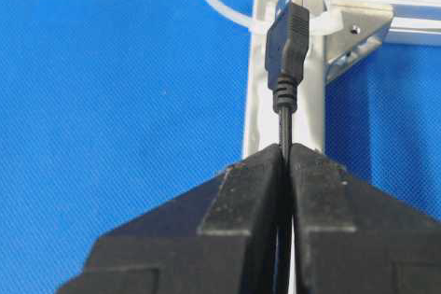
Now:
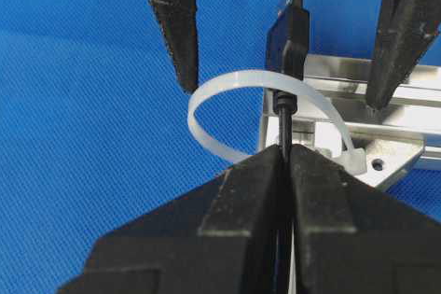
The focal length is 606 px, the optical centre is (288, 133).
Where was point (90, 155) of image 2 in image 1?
[112, 36]
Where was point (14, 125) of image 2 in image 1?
[46, 14]
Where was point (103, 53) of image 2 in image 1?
out of view
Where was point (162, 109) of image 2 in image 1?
[171, 0]
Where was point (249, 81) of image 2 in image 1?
out of view
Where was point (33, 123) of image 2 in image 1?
[62, 12]
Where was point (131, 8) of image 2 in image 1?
out of view
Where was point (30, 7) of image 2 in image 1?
out of view
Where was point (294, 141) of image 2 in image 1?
hidden
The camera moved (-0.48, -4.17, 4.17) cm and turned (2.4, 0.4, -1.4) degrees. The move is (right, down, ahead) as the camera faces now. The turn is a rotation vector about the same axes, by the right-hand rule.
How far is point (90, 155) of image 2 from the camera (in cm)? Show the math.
Same point in image 1: (112, 36)
Lens distortion: small
Without the rotation = (112, 36) rotated by (-2.4, -0.4, 1.4) degrees = (111, 57)
Parallax in y = 57 − 155 = -98 px
Pixels from centre = 57 − 133 = -76 px
Depth = (focal length × move down − pixels from centre × move ahead) / parallax = (606 × (-4.17) − (-76) × 4.17) / (-98) = (-2527.02 − (-316.92)) / (-98) = -2210.1 / (-98) = 22.6 cm
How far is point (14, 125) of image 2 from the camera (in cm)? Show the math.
Same point in image 1: (46, 14)
Lens distortion: small
Without the rotation = (46, 14) rotated by (-2.4, -0.4, 1.4) degrees = (46, 34)
Parallax in y = 34 − 125 = -91 px
Pixels from centre = 34 − 133 = -99 px
Depth = (focal length × move down − pixels from centre × move ahead) / parallax = (606 × (-4.17) − (-99) × 4.17) / (-91) = (-2527.02 − (-412.83)) / (-91) = -2114.19 / (-91) = 23.2 cm
